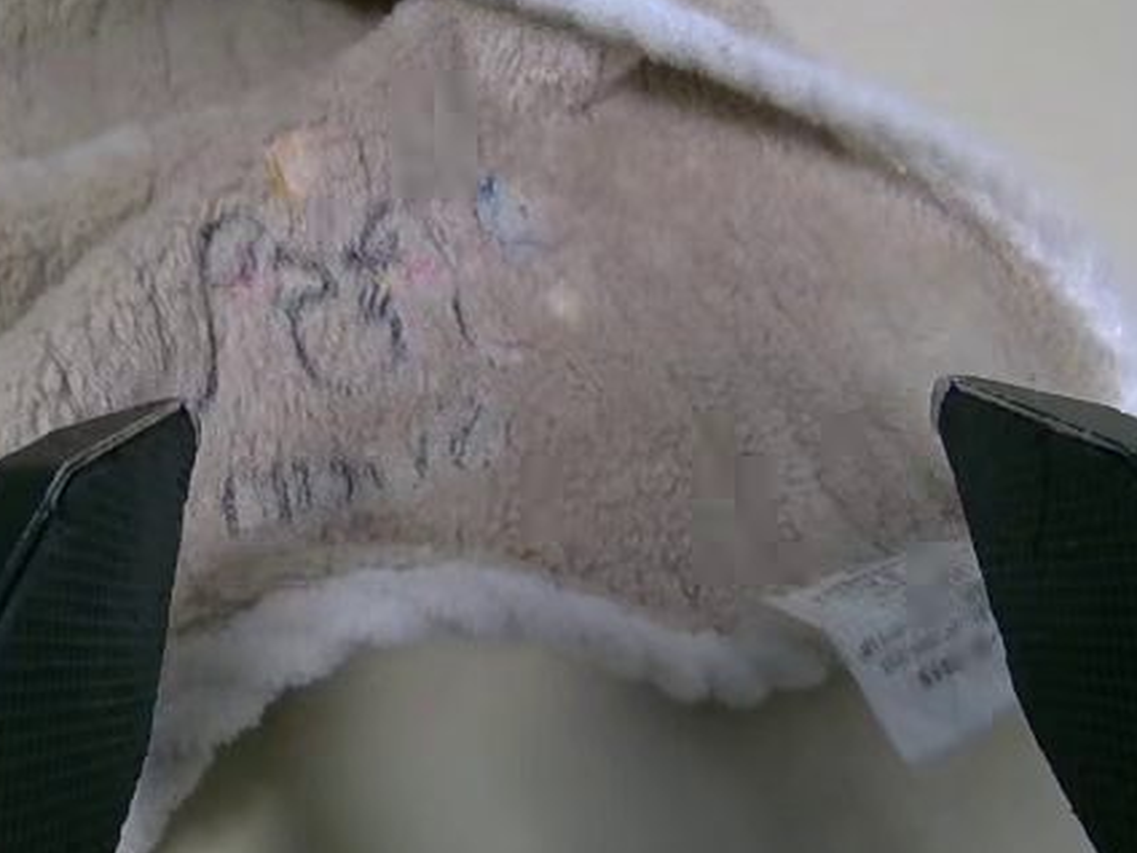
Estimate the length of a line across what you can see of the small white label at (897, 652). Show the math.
True span ≈ 2.3 cm
Opposite edges: (869, 568), (933, 756)
Span in the image = √((933 − 869)² + (756 − 568)²) = 199 px
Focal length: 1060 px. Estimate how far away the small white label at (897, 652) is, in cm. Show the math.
Distance = focal length × true span / span in the image = 1060 × 2.3 / 199 = 12.3 cm
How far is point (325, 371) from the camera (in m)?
0.136
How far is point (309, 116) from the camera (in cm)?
15.6
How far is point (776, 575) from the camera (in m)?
0.129
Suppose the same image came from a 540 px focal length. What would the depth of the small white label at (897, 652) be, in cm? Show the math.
Distance = focal length × true span / span in the image = 540 × 2.3 / 199 = 6.2 cm
